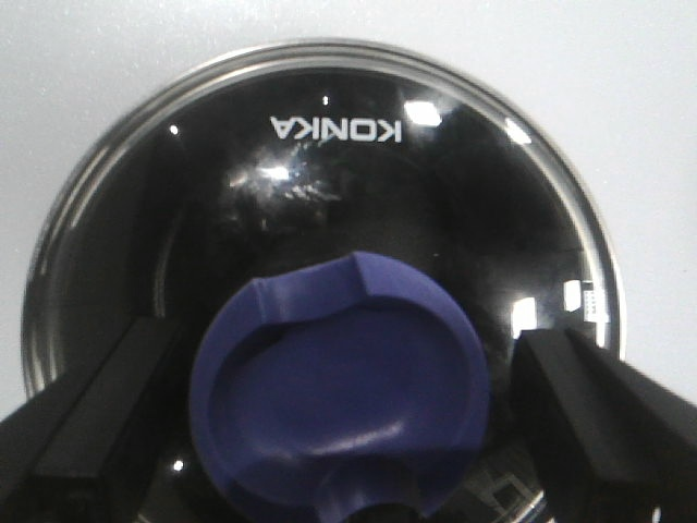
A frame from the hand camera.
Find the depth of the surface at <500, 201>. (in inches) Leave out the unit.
6.1
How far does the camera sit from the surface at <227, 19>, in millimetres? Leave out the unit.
235
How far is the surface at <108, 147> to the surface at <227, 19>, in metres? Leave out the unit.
0.107
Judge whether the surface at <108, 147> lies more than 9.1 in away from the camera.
No.
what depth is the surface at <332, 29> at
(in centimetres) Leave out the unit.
23.7
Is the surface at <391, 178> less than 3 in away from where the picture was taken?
No.
